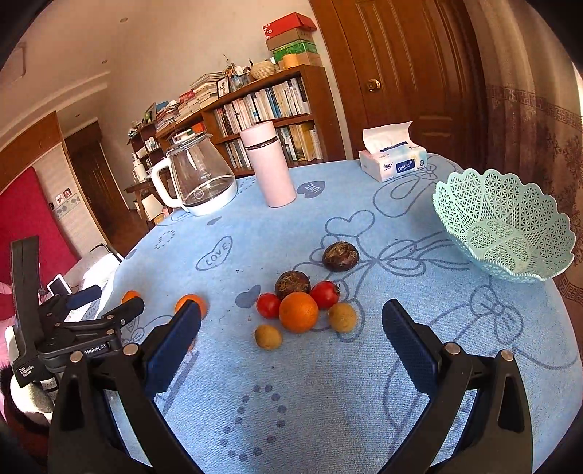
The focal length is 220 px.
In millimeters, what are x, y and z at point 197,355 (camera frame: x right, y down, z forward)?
(-102, 130, 211)

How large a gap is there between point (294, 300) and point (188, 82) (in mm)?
1999

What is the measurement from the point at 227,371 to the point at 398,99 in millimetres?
1250

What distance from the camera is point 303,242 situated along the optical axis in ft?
1.07

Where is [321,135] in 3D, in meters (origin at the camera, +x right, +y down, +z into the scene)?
(0.160, -0.516, 1.027)

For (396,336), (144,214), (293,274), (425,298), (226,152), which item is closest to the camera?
(396,336)

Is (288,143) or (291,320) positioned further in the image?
(288,143)

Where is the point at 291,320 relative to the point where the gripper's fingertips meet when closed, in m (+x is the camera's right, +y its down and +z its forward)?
(0.001, 0.037, 0.066)

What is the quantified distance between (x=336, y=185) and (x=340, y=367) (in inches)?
14.19

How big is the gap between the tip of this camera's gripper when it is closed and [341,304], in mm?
87

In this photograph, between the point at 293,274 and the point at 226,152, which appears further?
the point at 226,152

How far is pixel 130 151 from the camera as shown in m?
2.80

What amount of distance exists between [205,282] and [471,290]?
346mm

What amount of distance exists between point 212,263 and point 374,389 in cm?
29.1

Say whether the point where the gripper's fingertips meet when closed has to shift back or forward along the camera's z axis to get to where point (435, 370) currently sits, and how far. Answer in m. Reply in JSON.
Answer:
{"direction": "back", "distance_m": 0.074}

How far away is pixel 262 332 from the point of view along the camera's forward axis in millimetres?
196

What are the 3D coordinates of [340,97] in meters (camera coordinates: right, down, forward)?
(0.286, -0.778, 1.038)

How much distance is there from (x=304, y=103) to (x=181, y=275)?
1.04 m

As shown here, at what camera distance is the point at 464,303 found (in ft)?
0.55

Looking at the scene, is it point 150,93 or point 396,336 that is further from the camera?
point 150,93

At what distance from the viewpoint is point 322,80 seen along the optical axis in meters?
0.95

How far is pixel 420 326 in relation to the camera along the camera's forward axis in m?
0.08

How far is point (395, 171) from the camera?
1.299ft

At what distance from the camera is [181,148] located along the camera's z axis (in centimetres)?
44.5

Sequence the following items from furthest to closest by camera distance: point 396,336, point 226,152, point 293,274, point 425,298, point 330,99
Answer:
point 226,152 > point 330,99 > point 293,274 > point 425,298 > point 396,336

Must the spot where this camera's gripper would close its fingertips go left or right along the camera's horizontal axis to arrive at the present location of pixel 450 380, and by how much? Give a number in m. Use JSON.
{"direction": "right", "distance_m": 0.049}

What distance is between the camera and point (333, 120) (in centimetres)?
108.7
